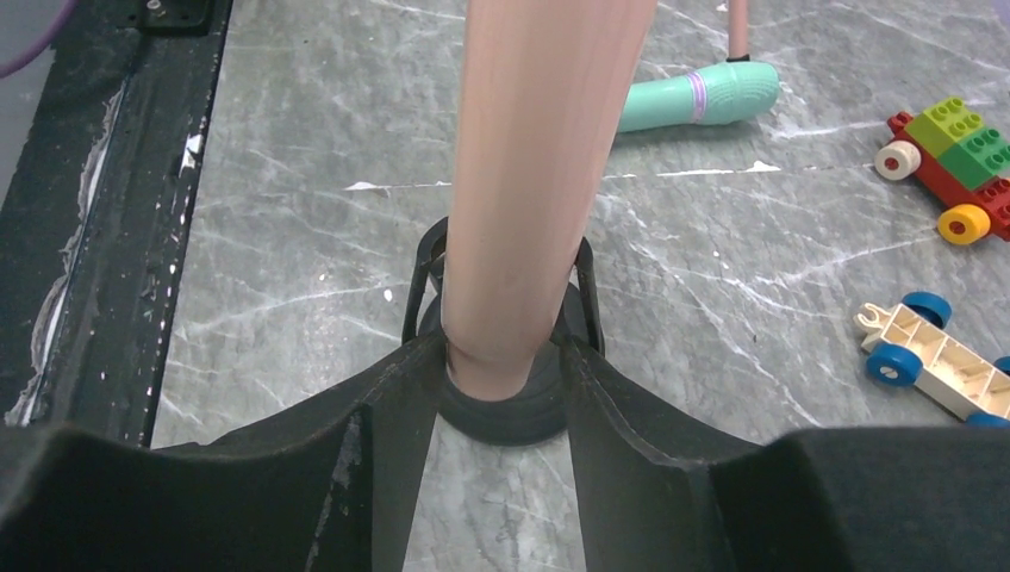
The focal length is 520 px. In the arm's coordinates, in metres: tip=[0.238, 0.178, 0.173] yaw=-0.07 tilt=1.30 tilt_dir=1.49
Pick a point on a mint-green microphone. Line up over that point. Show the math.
Mint-green microphone: pixel (727, 92)
Spot straight below the gripper: (494, 348)
Gap right in the picture ≈ 0.166 m
Gap up in the picture ≈ 0.239 m
Picture right, in the arm's axes = (cos(yaw), sin(yaw)) = (cos(-0.07), sin(-0.07)) = (0.998, -0.070)
Picture up, in the arm's axes = (-sin(yaw), cos(yaw)) = (0.070, 0.998)
Move = gap right × picture right + gap up × picture up = 0.166 × (0.998, -0.070) + 0.239 × (0.070, 0.998) = (0.182, 0.227) m
Target = tip + move = (0.238, 0.178) + (0.182, 0.227) = (0.420, 0.405) m
Distance to move = √(0.182² + 0.227²) = 0.291 m
Already lined up (within 0.02 m)? 0.291 ≥ 0.02, so no
